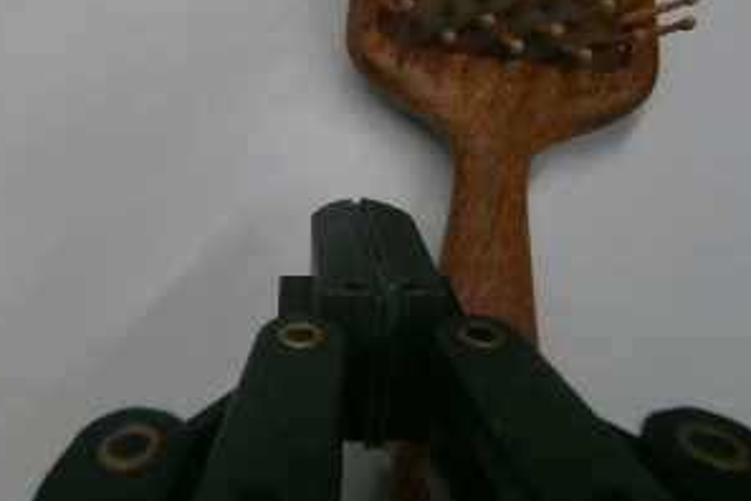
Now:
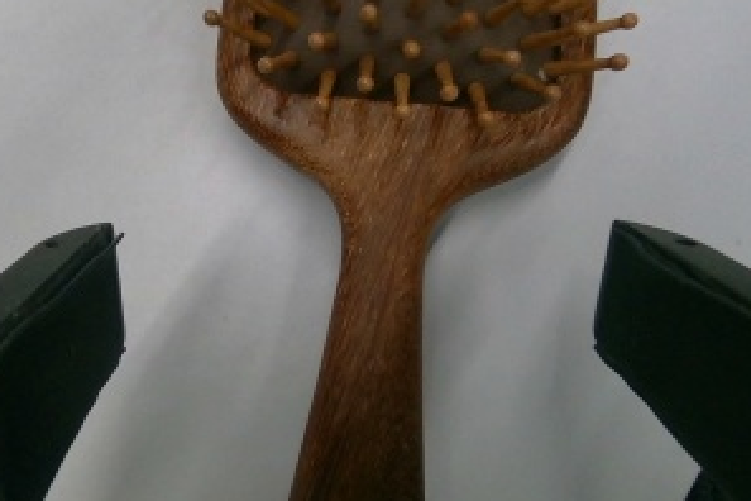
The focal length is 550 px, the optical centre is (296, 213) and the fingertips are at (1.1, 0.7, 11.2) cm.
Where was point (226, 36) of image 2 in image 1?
[356, 6]
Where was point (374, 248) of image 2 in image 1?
[487, 163]
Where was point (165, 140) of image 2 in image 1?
[289, 97]
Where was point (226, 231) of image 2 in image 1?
[342, 169]
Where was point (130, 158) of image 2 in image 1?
[259, 108]
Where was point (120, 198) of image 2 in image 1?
[250, 139]
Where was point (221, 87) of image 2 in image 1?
[350, 43]
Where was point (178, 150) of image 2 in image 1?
[299, 106]
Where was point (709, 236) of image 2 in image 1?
out of view
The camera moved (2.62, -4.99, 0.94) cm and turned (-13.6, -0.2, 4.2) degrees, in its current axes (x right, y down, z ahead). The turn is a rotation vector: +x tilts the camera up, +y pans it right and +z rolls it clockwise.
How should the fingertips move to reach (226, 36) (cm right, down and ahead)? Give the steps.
In image 1: (356, 6)
Lens distortion: small
Corrected for the turn = (356, 6) rotated by (13.6, 0.2, -4.2) degrees = (343, -166)
Parallax in y = -166 - 36 = -202 px
Pixels from centre = -166 - 213 = -379 px
Depth = (focal length · move down - pixels from centre · move ahead) / parallax = (550 · (-4.99) - (-379) · 0.94) / (-202) = (-2744.5 - (-356.26)) / (-202) = -2388.24 / (-202) = 11.8 cm
Right of the camera = (x - centre x) · depth / focal length = (226 - 296) · 11.8 / 550 = -1.5 cm
Down from the camera = (y - centre y) · depth / focal length = (36 - 213) · 11.8 / 550 = -3.8 cm
Offset = (right, down, depth) - fingertips = (-1.5, -3.8, 11.8) - (1.1, 0.7, 11.2) = (-2.6, -4.5, 0.6) cm
Between the fingers? no
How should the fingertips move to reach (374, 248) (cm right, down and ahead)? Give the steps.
In image 1: (487, 163)
Lens distortion: small
Corrected for the turn = (487, 163) rotated by (13.6, 0.2, -4.2) degrees = (490, 11)
Parallax in y = 11 - 248 = -237 px
Pixels from centre = 11 - 213 = -202 px
Depth = (focal length · move down - pixels from centre · move ahead) / parallax = (550 · (-4.99) - (-202) · 0.94) / (-237) = (-2744.5 - (-189.88)) / (-237) = -2554.62 / (-237) = 10.8 cm
Right of the camera = (x - centre x) · depth / focal length = (374 - 296) · 10.8 / 550 = 1.5 cm
Down from the camera = (y - centre y) · depth / focal length = (248 - 213) · 10.8 / 550 = 0.7 cm
Offset = (right, down, depth) - fingertips = (1.5, 0.7, 10.8) - (1.1, 0.7, 11.2) = (0.4, 0.0, -0.4) cm
Between the fingers? yes
